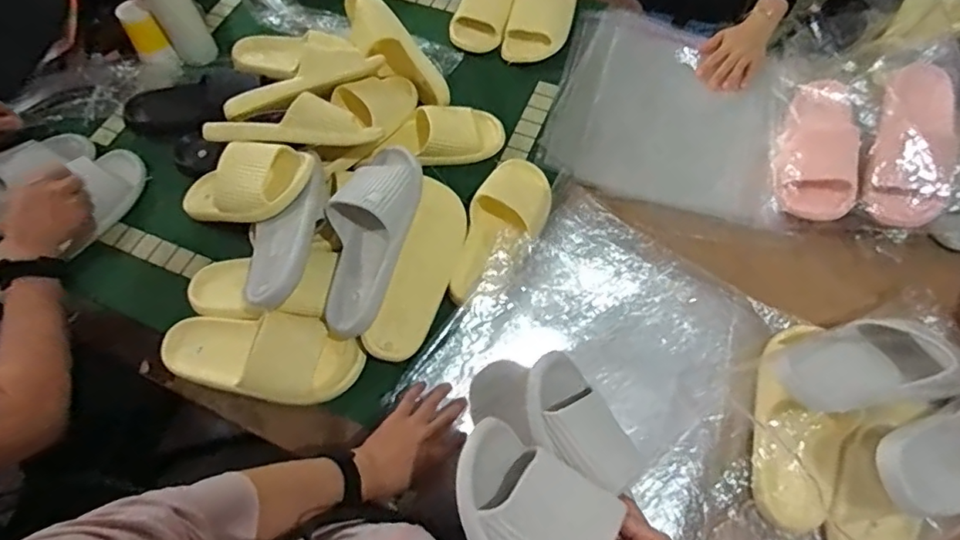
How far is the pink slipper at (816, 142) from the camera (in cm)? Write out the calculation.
Edges: (821, 80), (811, 221)
Physical size parallel to the image plane ≈ 21.2 cm
Size in the image = √((821 - 811)² + (221 - 80)²) = 141 px
Focal length ≈ 540 px
Depth = focal length · physical size / size in the image = 540 · 21.2 / 141 = 81.2 cm
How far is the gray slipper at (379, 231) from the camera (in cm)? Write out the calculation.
Edges: (400, 147), (332, 332)
Physical size parallel to the image plane ≈ 25.1 cm
Size in the image = √((400 - 332)² + (332 - 147)²) = 197 px
Depth = focal length · physical size / size in the image = 540 · 25.1 / 197 = 68.8 cm
